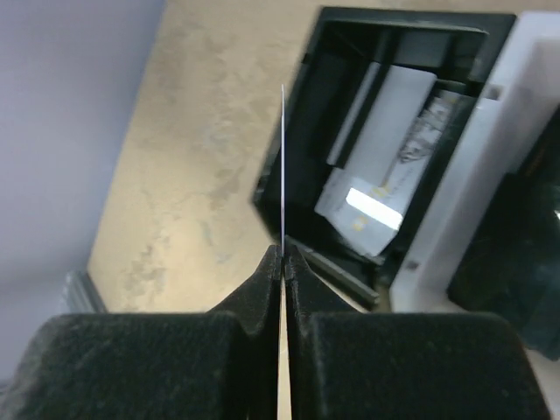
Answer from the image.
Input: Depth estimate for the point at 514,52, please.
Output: About 14.9 cm.
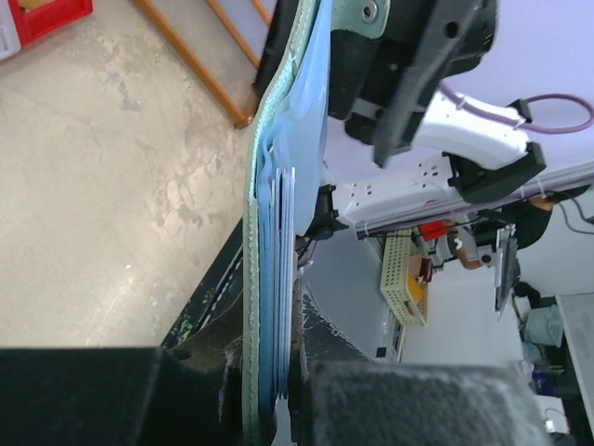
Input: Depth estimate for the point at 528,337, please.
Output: About 283.3 cm.
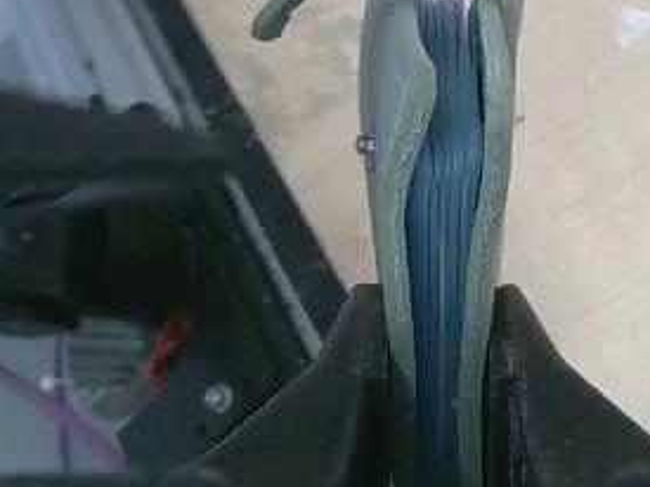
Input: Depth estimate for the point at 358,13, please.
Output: About 46.6 cm.
